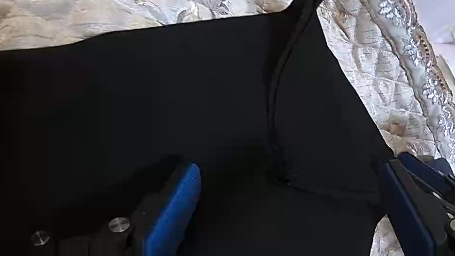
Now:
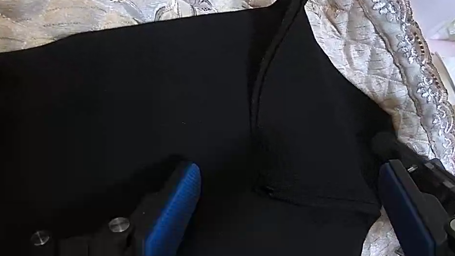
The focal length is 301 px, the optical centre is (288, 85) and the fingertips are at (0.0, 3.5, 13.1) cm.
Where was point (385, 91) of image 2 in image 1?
[392, 92]
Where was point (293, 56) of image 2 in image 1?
[305, 59]
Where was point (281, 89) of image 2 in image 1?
[295, 89]
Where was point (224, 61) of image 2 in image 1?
[242, 62]
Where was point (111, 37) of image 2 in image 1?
[133, 37]
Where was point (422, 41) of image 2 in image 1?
[427, 44]
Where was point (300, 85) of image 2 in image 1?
[312, 86]
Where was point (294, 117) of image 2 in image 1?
[308, 116]
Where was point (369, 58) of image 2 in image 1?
[376, 60]
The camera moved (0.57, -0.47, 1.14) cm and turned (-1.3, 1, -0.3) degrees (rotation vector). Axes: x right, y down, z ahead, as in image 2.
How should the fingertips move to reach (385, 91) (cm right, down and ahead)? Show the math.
Same point in image 1: (392, 92)
Lens distortion: small
With the camera's turn undone = (392, 92) rotated by (1.3, -1, 0.3) degrees = (386, 86)
Parallax in y = 86 − 91 = -5 px, too small to triangulate
Estimated depth ≈ 30.1 cm
Right of the camera ≈ 10.1 cm
Down from the camera ≈ 0.6 cm
From the fingertips = (right, down, depth) − fingertips = (10.1, 0.6, 30.1) − (0.0, 3.5, 13.1) = (10.1, -2.9, 17.0) cm
If I closed now, would that point be between the fingertips? no
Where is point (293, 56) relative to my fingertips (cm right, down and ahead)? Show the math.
Same point in image 1: (305, 59)
Lens distortion: small
With the camera's turn undone = (305, 59) rotated by (1.3, -1, 0.3) degrees = (300, 52)
Parallax in x = 300 − 293 = 7 px, too small to triangulate
Estimated depth ≈ 20.2 cm
Right of the camera = (x − centre x) × depth ÷ focal length = (293 − 288) × 20.2 ÷ 301 = 0.3 cm
Down from the camera = (y − centre y) × depth ÷ focal length = (56 − 85) × 20.2 ÷ 301 = -1.9 cm
From the fingertips = (right, down, depth) − fingertips = (0.3, -1.9, 20.2) − (0.0, 3.5, 13.1) = (0.3, -5.4, 7.1) cm
If I closed now, would that point be between the fingertips? no
